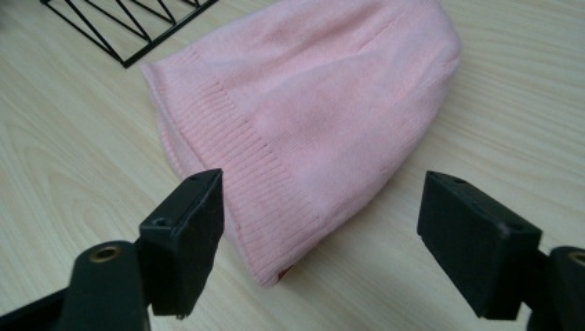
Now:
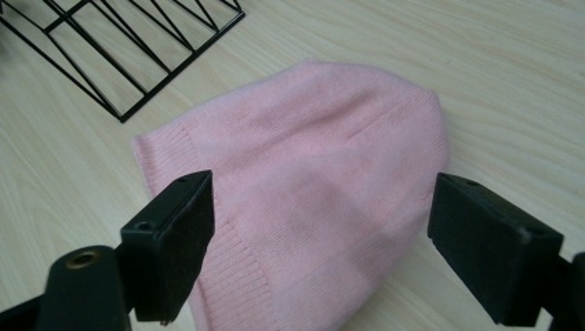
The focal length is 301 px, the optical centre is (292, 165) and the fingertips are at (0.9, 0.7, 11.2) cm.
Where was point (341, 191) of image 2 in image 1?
[359, 84]
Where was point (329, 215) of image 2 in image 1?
[348, 105]
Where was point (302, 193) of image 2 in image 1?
[322, 87]
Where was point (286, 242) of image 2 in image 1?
[307, 135]
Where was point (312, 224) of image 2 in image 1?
[333, 115]
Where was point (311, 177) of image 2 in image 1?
[328, 74]
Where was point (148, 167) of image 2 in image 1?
[159, 84]
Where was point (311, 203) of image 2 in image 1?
[331, 94]
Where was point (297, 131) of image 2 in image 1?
[310, 46]
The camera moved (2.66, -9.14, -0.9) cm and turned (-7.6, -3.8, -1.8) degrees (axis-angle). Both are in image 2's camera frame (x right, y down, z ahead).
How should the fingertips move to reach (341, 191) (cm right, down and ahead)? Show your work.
Same point in image 1: (359, 84)
Lens distortion: small
Corrected for the turn = (359, 84) rotated by (7.6, 3.8, 1.8) degrees = (387, 40)
Disparity in y = 40 − 191 = -151 px
Pixels from centre = 40 − 165 = -125 px
Depth = (focal length × move down − pixels from centre × move ahead) ÷ disparity = (301 × (-9.14) − (-125) × (-0.9)) ÷ (-151) = (-2751.14 − 112.5) ÷ (-151) = -2863.64 ÷ (-151) = 19.0 cm
Right of the camera = (x − centre x) × depth ÷ focal length = (341 − 292) × 19.0 ÷ 301 = 3.1 cm
Down from the camera = (y − centre y) × depth ÷ focal length = (191 − 165) × 19.0 ÷ 301 = 1.6 cm
From the fingertips = (right, down, depth) − fingertips = (3.1, 1.6, 19.0) − (0.9, 0.7, 11.2) = (2.2, 0.9, 7.8) cm
Between the fingers? no
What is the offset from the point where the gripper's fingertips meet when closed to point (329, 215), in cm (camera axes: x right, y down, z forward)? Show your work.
Same point in image 1: (348, 105)
Lens distortion: small
Corrected for the turn = (348, 105) rotated by (7.6, 3.8, 1.8) degrees = (374, 63)
Disparity in y = 63 − 215 = -152 px
Pixels from centre = 63 − 165 = -102 px
Depth = (focal length × move down − pixels from centre × move ahead) ÷ disparity = (301 × (-9.14) − (-102) × (-0.9)) ÷ (-152) = (-2751.14 − 91.8) ÷ (-152) = -2842.94 ÷ (-152) = 18.7 cm
Right of the camera = (x − centre x) × depth ÷ focal length = (329 − 292) × 18.7 ÷ 301 = 2.3 cm
Down from the camera = (y − centre y) × depth ÷ focal length = (215 − 165) × 18.7 ÷ 301 = 3.1 cm
From the fingertips = (right, down, depth) − fingertips = (2.3, 3.1, 18.7) − (0.9, 0.7, 11.2) = (1.4, 2.4, 7.5) cm
Between the fingers? no
